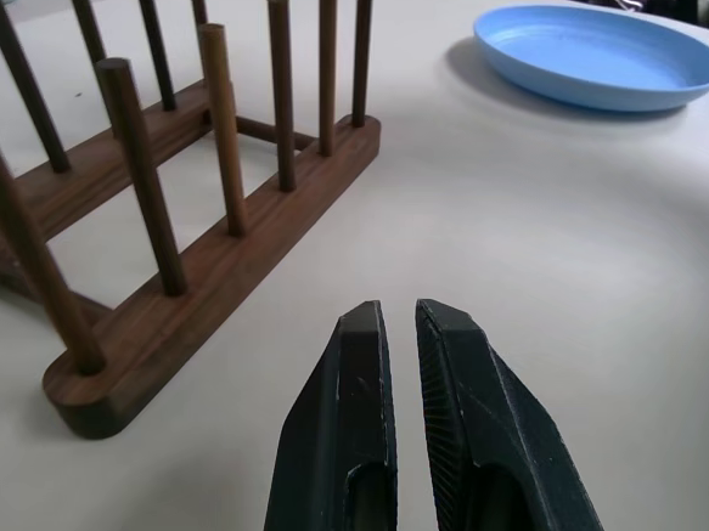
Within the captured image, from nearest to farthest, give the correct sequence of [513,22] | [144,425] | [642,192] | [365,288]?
[144,425] → [365,288] → [642,192] → [513,22]

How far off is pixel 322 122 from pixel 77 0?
0.116 meters

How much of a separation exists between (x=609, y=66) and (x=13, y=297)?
1.502 feet

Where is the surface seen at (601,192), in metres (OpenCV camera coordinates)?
(0.142, -0.042, 0.274)

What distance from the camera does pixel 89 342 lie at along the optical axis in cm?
13.6

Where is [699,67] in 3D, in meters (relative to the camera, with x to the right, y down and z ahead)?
(0.281, -0.162, 0.388)

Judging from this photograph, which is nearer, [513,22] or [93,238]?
[93,238]

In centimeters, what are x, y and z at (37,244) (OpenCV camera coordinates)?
(-7.6, -0.5, 11.3)

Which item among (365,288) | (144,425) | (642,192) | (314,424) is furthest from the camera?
(642,192)

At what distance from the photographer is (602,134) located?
1.078ft

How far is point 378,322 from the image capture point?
0.086 m

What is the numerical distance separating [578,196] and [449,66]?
7.30 inches

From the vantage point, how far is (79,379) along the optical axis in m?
0.142

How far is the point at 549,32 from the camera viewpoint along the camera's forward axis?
1.510 feet

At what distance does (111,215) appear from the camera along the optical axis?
9.13 inches

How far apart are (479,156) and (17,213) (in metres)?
0.248

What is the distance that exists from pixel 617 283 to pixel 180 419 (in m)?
0.192

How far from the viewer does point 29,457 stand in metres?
0.145

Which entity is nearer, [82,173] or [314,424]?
[314,424]

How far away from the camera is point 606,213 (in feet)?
0.849

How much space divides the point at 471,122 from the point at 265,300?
0.206 metres

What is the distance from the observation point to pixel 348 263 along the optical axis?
0.718 ft
